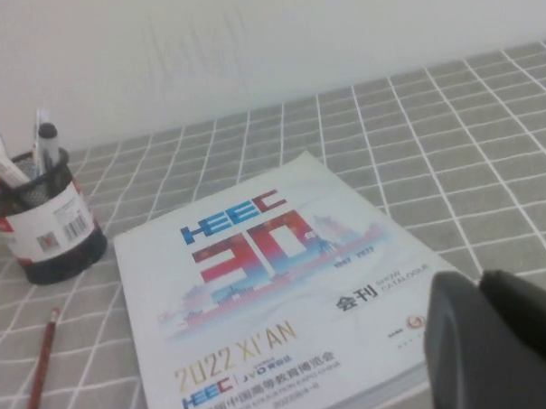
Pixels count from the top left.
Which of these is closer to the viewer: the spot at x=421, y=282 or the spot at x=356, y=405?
the spot at x=356, y=405
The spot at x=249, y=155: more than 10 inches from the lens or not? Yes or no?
yes
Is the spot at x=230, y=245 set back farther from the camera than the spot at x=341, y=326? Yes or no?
yes
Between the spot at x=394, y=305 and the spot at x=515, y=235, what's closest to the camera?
the spot at x=394, y=305
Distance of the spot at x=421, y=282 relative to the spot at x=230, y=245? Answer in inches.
~6.6 inches
